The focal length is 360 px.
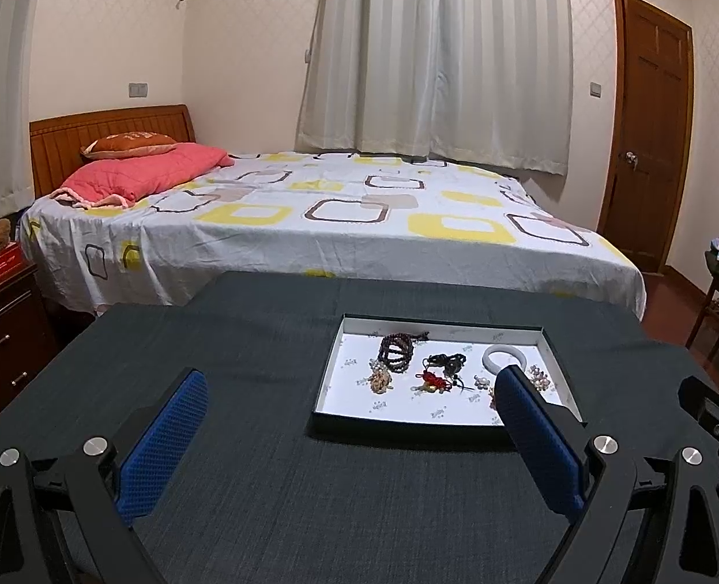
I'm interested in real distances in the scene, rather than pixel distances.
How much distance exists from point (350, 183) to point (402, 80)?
0.943 m

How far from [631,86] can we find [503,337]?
7.576ft

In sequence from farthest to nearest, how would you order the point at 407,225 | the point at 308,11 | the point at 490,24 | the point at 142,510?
1. the point at 308,11
2. the point at 490,24
3. the point at 407,225
4. the point at 142,510

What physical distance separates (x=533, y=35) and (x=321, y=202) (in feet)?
5.665

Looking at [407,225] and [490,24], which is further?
[490,24]

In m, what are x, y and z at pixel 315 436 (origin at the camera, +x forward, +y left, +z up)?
(0.377, 0.049, -0.164)

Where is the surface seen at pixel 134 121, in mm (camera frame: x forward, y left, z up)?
(1497, 1238, 920)

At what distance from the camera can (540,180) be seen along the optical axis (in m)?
1.946

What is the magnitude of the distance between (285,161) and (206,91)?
878 millimetres

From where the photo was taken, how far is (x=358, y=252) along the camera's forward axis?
30.72 inches

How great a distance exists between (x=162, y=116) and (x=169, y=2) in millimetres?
821

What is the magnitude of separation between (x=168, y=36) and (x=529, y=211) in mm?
2301

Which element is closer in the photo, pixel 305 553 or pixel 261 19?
pixel 305 553

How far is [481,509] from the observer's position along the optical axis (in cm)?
29.1

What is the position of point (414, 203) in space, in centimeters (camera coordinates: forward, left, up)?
(104.6, -16.7, 26.6)

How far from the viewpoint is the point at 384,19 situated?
1.562m

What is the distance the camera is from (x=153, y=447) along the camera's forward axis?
0.076 metres

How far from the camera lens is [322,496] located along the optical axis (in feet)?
1.014

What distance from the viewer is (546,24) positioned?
1.438m

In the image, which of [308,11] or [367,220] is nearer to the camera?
[367,220]

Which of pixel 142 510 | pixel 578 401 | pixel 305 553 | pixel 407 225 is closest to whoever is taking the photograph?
pixel 142 510

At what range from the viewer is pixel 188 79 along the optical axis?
1.881 metres

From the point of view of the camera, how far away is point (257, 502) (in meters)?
0.295
